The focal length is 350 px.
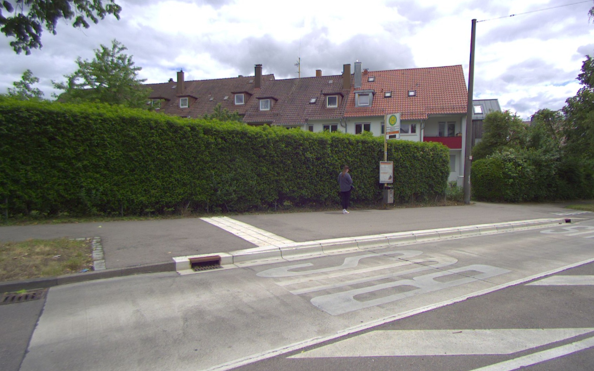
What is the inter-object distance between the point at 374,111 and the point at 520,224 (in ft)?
63.5

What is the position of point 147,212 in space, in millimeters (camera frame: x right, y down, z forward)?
(-4465, 774, 10438)

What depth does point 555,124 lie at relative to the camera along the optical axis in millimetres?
28008

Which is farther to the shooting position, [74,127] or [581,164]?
[581,164]

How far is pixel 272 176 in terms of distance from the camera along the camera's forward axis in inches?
485

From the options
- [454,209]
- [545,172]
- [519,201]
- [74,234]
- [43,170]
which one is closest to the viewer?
[74,234]

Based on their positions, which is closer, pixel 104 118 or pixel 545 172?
pixel 104 118

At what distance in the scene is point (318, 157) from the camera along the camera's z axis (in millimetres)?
13265

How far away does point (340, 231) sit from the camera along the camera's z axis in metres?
8.67

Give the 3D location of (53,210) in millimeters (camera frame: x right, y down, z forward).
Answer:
(-6629, 639, 9603)

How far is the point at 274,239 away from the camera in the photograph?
24.2 ft

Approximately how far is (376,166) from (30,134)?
11.9 m

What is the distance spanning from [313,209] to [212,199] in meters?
3.69

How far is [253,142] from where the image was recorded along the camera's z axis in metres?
11.8

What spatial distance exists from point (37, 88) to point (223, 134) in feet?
27.9

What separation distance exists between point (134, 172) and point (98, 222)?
180 centimetres

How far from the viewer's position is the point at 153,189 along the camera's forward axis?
33.8 feet

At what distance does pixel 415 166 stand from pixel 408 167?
51 cm

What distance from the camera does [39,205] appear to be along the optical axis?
29.8 ft

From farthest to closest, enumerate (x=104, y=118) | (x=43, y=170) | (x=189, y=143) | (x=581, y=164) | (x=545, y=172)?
(x=581, y=164) > (x=545, y=172) > (x=189, y=143) > (x=104, y=118) > (x=43, y=170)

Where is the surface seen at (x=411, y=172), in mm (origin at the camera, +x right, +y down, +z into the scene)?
(5405, -587, 16225)

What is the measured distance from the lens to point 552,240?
8.70 m

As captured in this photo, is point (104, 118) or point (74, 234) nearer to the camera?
point (74, 234)
